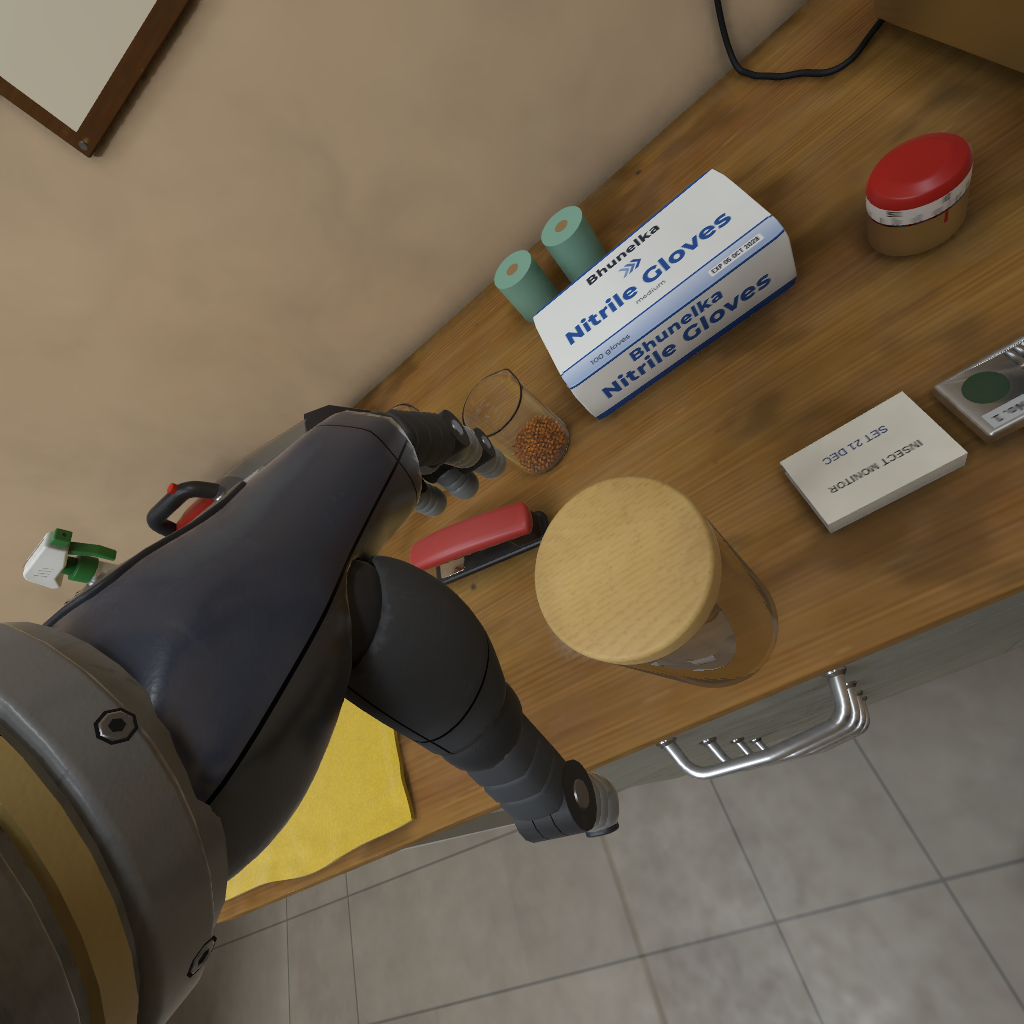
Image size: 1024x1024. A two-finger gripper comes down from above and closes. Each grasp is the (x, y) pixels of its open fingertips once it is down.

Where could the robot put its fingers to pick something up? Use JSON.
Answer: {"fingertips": [[850, 215], [990, 177]]}

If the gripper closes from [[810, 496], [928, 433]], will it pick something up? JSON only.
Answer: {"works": false, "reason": "too_narrow"}

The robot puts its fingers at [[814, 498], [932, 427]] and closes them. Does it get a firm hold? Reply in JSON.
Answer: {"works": false, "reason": "finger_hits_object"}

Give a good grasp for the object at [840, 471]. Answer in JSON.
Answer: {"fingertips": [[831, 426], [907, 511]]}

